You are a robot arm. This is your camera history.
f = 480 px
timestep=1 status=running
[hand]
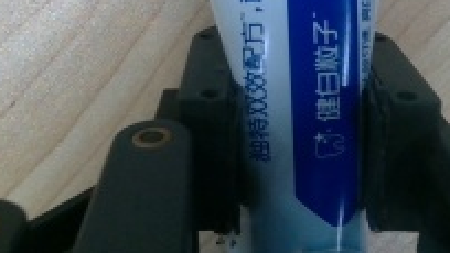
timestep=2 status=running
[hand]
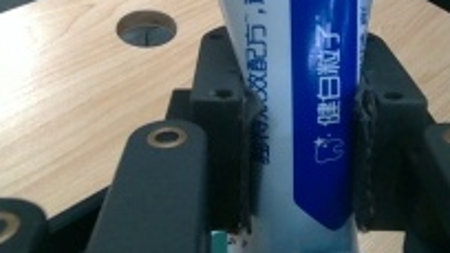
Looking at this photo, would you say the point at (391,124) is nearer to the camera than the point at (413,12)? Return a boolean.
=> True
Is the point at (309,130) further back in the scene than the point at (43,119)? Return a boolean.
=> False
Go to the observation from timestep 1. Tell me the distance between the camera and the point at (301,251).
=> 90 millimetres.
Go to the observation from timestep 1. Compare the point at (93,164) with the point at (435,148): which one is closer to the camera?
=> The point at (435,148).
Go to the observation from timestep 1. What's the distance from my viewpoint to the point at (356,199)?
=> 87 millimetres.
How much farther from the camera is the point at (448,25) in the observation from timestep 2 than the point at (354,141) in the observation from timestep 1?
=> 348 millimetres.
